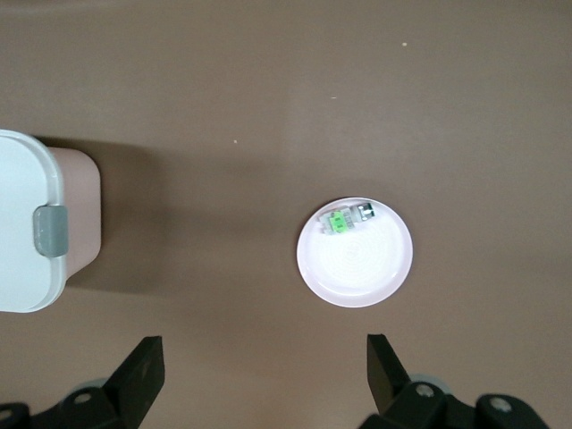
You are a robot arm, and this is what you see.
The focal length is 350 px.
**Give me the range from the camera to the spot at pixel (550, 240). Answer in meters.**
0.554 m

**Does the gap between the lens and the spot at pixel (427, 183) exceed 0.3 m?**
yes

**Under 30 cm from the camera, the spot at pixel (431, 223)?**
no

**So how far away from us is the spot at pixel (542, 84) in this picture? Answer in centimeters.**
51.3 cm

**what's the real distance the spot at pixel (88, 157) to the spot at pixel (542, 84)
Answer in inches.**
27.8 in

